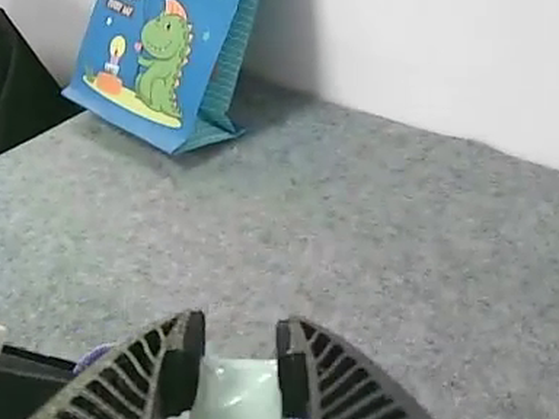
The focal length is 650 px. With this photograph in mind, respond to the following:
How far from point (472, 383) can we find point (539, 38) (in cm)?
26.0

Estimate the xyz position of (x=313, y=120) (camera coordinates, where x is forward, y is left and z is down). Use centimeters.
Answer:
(61.4, -3.2, -8.4)

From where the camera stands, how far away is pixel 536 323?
1.268ft

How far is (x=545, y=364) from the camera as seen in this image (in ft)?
1.194

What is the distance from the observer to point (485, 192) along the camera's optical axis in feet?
1.614

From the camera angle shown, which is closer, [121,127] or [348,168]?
[348,168]

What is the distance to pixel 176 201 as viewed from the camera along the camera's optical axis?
0.535 m

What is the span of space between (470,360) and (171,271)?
21.2cm

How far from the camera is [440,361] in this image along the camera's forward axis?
0.374 m

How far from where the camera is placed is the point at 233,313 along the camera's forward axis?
1.393 ft

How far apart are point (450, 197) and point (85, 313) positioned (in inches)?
10.84

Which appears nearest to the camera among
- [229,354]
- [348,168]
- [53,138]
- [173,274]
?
[229,354]

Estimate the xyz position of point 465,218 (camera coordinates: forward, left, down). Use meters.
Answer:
(0.470, -0.133, 0.007)

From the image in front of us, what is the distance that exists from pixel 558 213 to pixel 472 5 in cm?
17.1

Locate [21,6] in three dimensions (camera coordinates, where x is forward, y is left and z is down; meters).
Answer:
(1.229, 0.483, -0.380)

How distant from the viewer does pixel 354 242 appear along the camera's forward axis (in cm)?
46.6

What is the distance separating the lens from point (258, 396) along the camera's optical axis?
0.120m

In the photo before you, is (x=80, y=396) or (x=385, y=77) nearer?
(x=80, y=396)

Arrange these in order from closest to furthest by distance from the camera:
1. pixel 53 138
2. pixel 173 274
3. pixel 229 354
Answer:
pixel 229 354 → pixel 173 274 → pixel 53 138

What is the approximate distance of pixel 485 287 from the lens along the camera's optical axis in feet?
1.359

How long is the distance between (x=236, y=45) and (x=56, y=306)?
299 mm

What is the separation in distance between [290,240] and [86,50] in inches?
16.89

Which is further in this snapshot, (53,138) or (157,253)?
(53,138)
